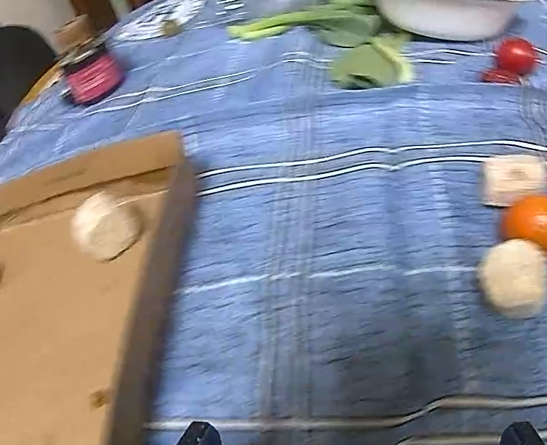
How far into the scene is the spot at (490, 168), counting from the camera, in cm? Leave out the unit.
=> 19.5
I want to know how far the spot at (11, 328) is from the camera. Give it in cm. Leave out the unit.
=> 23.9
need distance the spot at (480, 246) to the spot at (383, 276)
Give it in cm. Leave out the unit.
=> 4.9
